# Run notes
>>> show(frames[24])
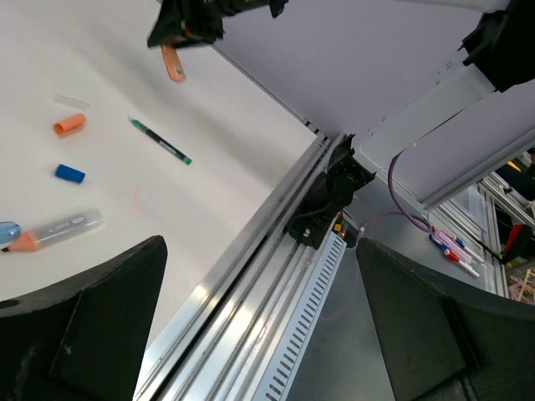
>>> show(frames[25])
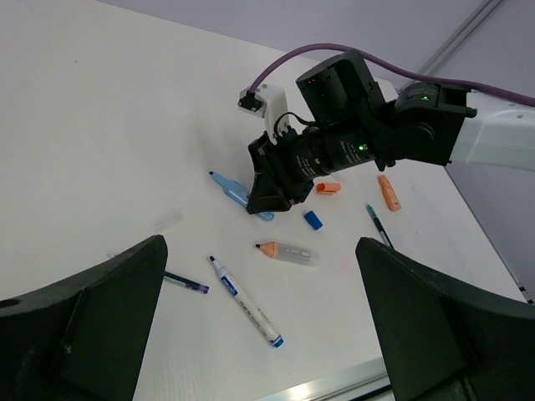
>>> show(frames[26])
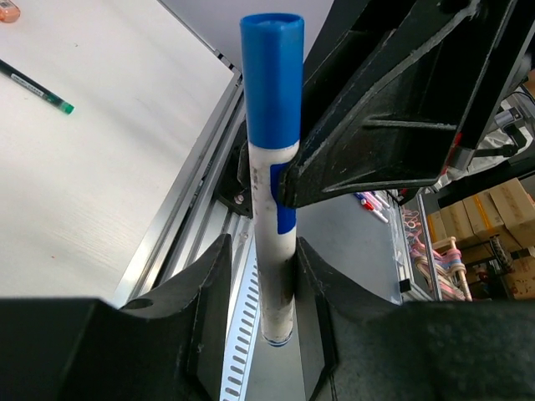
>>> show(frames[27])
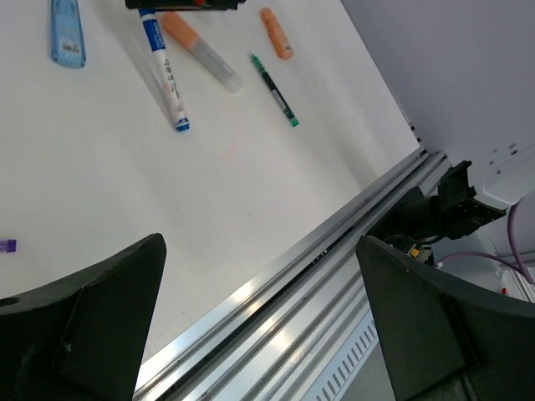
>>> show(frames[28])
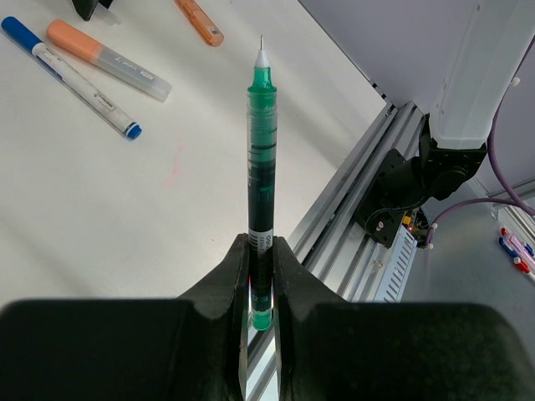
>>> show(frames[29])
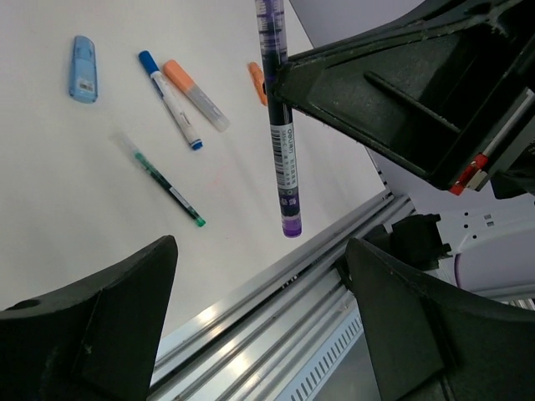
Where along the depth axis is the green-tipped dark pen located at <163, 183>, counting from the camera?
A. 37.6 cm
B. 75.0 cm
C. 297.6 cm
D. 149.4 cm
A.
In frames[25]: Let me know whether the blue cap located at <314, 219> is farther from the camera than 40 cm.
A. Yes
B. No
A.
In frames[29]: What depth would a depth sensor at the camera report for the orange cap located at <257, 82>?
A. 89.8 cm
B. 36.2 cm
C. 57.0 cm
C.
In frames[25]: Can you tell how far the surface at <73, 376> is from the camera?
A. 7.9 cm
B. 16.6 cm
A.
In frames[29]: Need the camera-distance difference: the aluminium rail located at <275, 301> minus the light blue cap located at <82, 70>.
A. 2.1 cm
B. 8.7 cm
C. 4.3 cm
B.
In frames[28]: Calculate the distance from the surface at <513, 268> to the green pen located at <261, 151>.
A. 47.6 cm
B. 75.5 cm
B.
